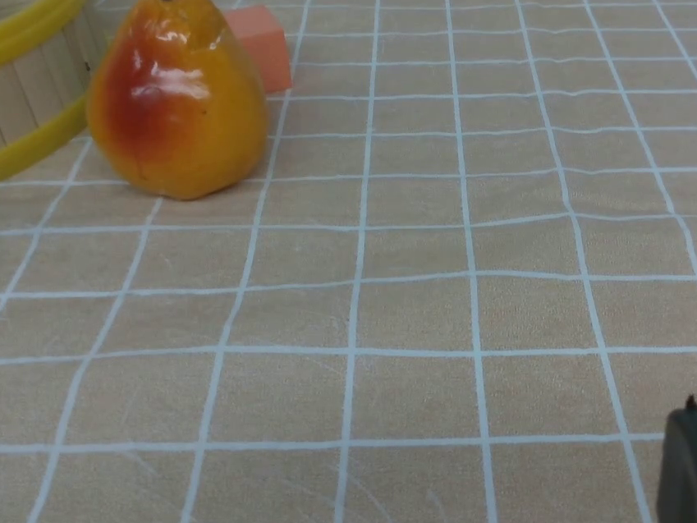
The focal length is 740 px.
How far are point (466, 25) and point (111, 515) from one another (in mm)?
380

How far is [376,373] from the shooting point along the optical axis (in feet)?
0.918

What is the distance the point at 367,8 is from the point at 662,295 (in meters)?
0.312

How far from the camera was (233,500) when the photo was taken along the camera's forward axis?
0.244 metres

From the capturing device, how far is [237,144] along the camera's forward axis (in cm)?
34.8

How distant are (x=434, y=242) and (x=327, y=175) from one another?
74mm

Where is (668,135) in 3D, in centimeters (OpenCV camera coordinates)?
(17.2, -6.8, 38.9)

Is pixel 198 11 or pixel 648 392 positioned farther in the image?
pixel 198 11

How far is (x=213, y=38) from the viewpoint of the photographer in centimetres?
33.4

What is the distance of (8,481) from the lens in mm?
256

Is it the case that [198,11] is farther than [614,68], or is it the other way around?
[614,68]

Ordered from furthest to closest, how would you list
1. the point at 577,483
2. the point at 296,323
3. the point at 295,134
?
the point at 295,134 > the point at 296,323 > the point at 577,483

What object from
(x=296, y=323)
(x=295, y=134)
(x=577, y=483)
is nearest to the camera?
(x=577, y=483)

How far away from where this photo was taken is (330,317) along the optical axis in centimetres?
30.3

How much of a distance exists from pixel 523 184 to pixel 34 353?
9.00 inches

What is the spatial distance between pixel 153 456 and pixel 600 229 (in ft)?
0.698

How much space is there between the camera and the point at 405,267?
1.060ft

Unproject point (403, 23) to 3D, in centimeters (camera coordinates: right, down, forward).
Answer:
(3.7, -15.9, 50.1)

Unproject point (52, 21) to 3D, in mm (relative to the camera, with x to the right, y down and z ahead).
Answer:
(-145, -118, 386)

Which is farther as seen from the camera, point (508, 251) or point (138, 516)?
point (508, 251)

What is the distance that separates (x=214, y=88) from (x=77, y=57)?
0.118 metres

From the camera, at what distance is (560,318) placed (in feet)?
0.966

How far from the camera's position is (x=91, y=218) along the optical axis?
14.14 inches
